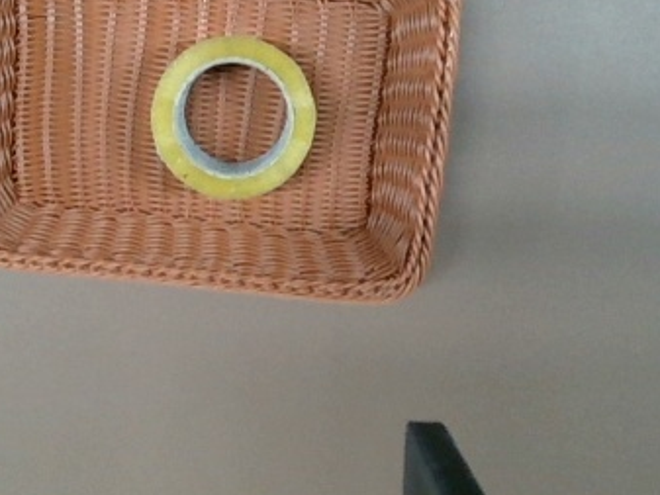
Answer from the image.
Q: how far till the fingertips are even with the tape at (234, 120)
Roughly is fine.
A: 41 centimeters.
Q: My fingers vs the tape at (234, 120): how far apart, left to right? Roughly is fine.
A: Right by 1 centimeter.
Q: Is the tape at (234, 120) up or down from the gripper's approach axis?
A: Go up.
